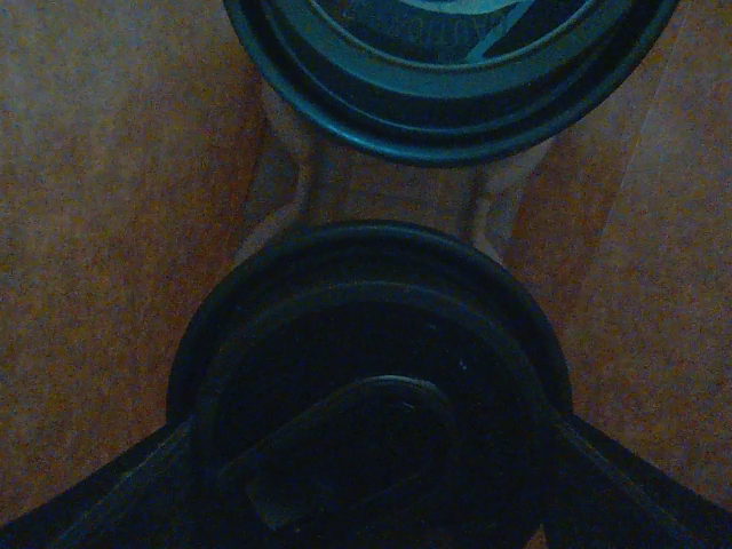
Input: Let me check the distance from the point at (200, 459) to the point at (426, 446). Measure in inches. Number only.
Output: 1.7
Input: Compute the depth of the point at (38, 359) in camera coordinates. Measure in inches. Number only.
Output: 7.7
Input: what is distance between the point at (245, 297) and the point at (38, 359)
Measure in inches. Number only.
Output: 6.2
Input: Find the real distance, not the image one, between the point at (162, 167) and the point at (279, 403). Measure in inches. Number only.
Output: 5.4
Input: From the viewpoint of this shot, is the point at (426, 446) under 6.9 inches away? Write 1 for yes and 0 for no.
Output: 1
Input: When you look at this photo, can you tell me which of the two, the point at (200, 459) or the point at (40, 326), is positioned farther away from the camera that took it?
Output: point at (40, 326)
